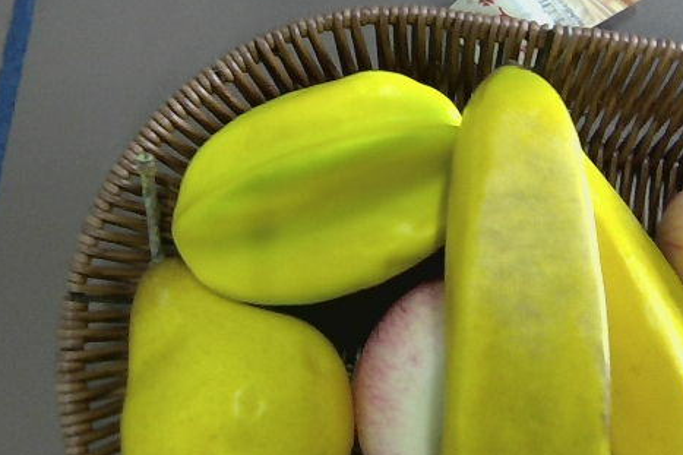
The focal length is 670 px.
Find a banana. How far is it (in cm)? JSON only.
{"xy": [525, 398], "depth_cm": 15.6}
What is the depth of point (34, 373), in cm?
27.4
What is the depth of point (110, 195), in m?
0.237
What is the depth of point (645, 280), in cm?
18.3
